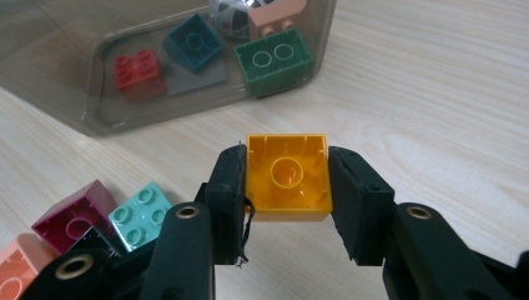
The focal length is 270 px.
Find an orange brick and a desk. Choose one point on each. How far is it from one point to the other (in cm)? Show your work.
Orange brick: at (288, 176), depth ≈ 10.7 cm
Desk: at (437, 94), depth ≈ 19.3 cm
Offset in the image plane ≈ 12.5 cm
Depth offset = 19.3 - 10.7 = 8.6 cm
Total distance = √(offset in the image plane² + depth offset²) = √(12.5² + 8.6²) = 15.2 cm
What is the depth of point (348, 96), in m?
0.200
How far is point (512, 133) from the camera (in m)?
0.172
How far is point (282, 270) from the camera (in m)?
0.148
